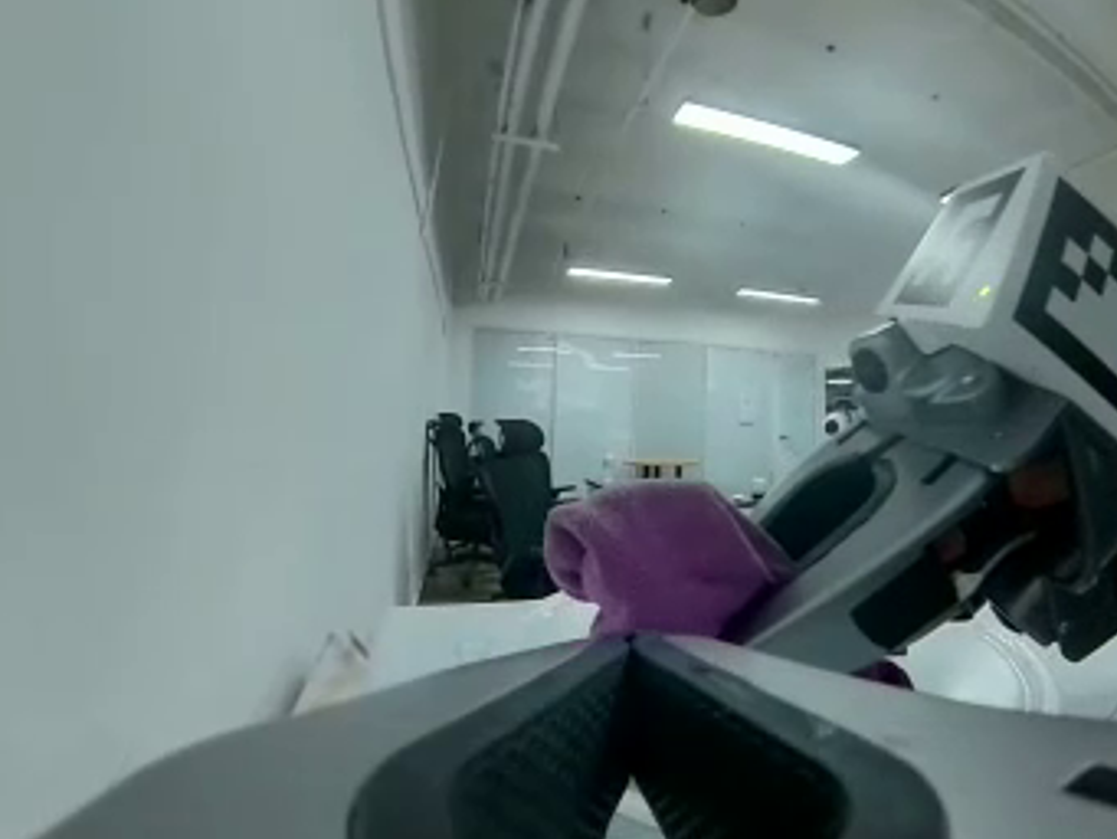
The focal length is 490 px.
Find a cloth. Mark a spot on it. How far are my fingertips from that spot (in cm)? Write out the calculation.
Where the fingertips would meet: pixel (649, 626), depth ~ 11.0 cm
Cloth: pixel (663, 555), depth ~ 13.5 cm
Forward = object depth - fingertip depth = 13.5 - 11.0 = 2.5 cm
Right of the fingertips ~ 0.5 cm
Down from the fingertips ~ -0.9 cm
Total distance = sqrt(forward**2 + right**2 + down**2) = sqrt(2.5**2 + 0.5**2 + (-0.9)**2) = 2.7 cm
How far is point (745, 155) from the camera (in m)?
4.108
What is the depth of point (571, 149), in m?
4.142
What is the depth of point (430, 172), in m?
2.427
